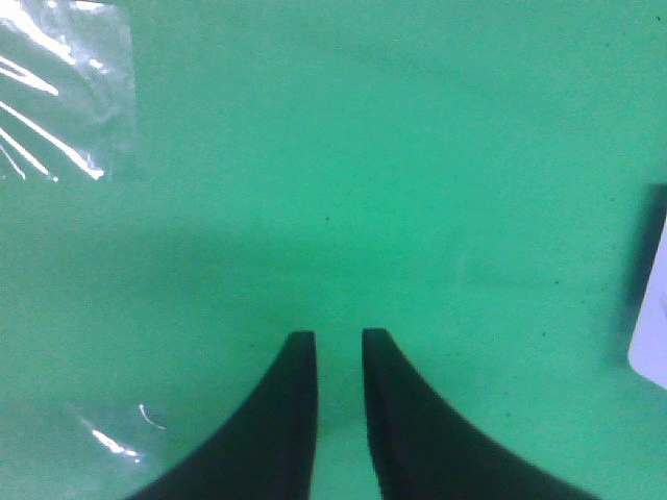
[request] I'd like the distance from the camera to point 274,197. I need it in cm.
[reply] 20.2
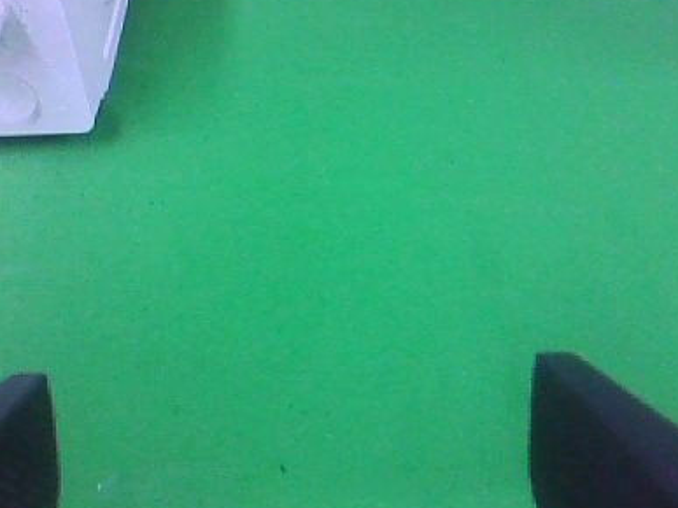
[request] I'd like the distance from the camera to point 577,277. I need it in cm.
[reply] 47.2
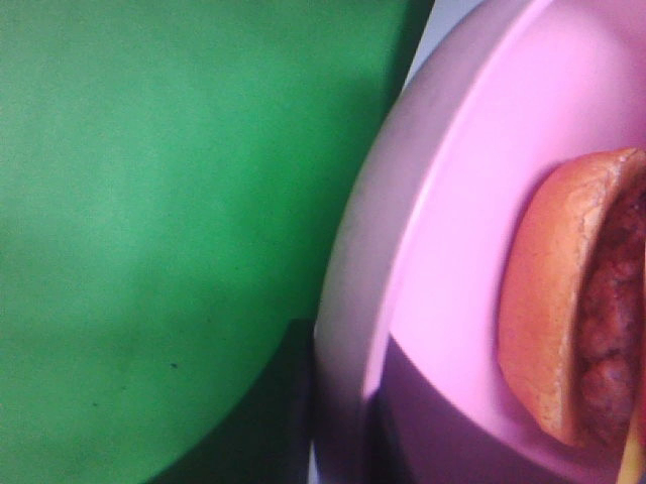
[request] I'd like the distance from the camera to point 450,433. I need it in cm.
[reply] 7.2
